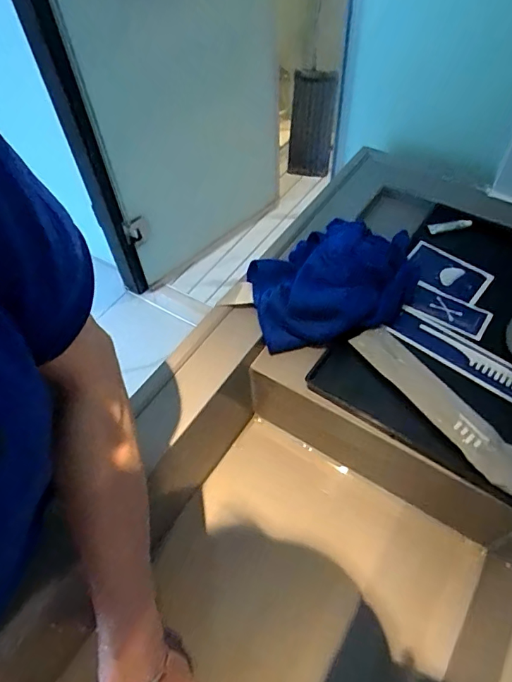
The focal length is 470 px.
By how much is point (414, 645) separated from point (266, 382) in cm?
30.7

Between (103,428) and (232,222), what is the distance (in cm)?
160.9

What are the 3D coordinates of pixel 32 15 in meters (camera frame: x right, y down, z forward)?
(-0.446, -0.648, 0.940)

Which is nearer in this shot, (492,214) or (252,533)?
(252,533)

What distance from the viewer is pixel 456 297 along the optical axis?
574 millimetres

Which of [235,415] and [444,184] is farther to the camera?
[444,184]

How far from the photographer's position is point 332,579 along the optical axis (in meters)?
0.524

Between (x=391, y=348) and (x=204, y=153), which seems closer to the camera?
(x=391, y=348)

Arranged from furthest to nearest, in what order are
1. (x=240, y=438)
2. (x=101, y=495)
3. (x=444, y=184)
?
(x=444, y=184) > (x=240, y=438) > (x=101, y=495)

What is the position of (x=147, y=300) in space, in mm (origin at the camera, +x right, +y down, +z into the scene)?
(-358, -134, 1563)

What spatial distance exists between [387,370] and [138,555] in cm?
31.2

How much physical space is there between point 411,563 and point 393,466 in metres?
0.106

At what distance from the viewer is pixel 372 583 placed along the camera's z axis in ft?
1.689

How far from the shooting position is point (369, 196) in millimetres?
710

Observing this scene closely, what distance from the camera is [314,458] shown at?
603 mm

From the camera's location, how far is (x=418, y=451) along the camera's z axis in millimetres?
476

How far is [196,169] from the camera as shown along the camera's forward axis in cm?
172.7

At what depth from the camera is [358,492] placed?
576 mm

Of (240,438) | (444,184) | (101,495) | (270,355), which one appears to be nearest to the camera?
(101,495)

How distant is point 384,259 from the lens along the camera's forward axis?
544mm

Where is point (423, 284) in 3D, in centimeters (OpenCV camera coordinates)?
(20.6, -6.9, 58.2)

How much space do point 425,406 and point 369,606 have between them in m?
0.223

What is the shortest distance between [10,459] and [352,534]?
1.389ft
